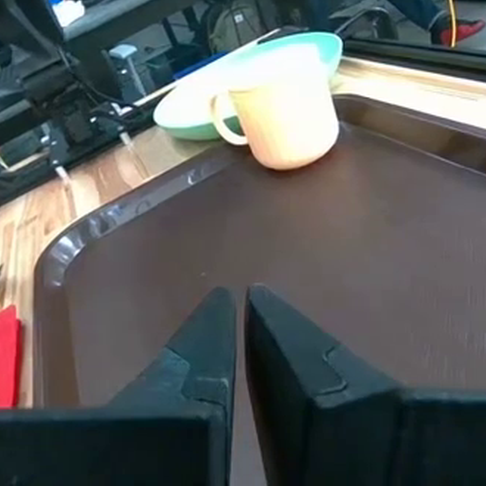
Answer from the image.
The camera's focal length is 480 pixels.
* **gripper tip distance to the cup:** 13 in
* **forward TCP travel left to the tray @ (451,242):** 7 in
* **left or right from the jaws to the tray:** Right
